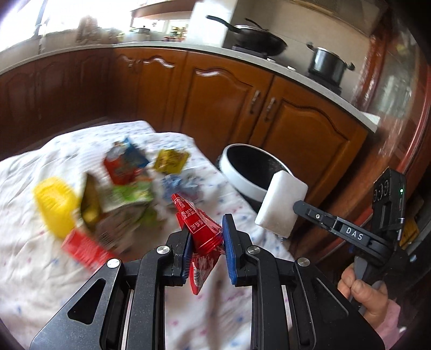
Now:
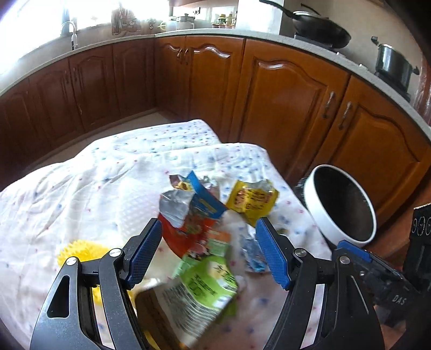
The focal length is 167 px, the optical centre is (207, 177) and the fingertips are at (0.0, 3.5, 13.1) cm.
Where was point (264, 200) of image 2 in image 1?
[178, 159]
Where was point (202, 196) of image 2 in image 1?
[131, 150]
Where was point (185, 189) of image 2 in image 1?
[120, 147]
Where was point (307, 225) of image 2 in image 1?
[220, 181]
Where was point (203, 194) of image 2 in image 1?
[132, 149]
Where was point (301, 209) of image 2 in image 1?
[215, 171]
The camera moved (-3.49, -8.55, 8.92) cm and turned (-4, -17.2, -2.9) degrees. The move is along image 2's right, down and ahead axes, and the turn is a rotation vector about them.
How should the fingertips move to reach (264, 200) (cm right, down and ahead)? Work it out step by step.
Match in image 1: (178, 159)
Lens distortion: small
Corrected for the turn = (178, 159) rotated by (4, 17.2, 2.9) degrees = (230, 147)
Disparity in y = 147 - 200 = -53 px
Pixels from centre = 147 - 177 = -30 px
Depth = (focal length × move down - pixels from centre × move ahead) / disparity = (167 × (-8.55) - (-30) × 8.92) / (-53) = (-1427.85 - (-267.6)) / (-53) = -1160.25 / (-53) = 21.9 cm
Right of the camera ≈ 7.8 cm
Down from the camera ≈ 3.3 cm
From the fingertips = (right, down, depth) - fingertips = (7.8, 3.3, 21.9) - (0.0, 3.5, 13.1) = (7.8, -0.2, 8.8) cm
Between the fingers? no
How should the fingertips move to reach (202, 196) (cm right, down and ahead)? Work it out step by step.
Match in image 1: (131, 150)
Lens distortion: small
Corrected for the turn = (131, 150) rotated by (4, 17.2, 2.9) degrees = (187, 138)
Disparity in y = 138 - 196 = -58 px
Pixels from centre = 138 - 177 = -39 px
Depth = (focal length × move down - pixels from centre × move ahead) / disparity = (167 × (-8.55) - (-39) × 8.92) / (-58) = (-1427.85 - (-347.88)) / (-58) = -1079.97 / (-58) = 18.6 cm
Right of the camera = (x - centre x) × depth / focal length = (202 - 207) × 18.6 / 167 = -0.6 cm
Down from the camera = (y - centre y) × depth / focal length = (196 - 177) × 18.6 / 167 = 2.1 cm
From the fingertips = (right, down, depth) - fingertips = (-0.6, 2.1, 18.6) - (0.0, 3.5, 13.1) = (-0.6, -1.4, 5.5) cm
Between the fingers? no
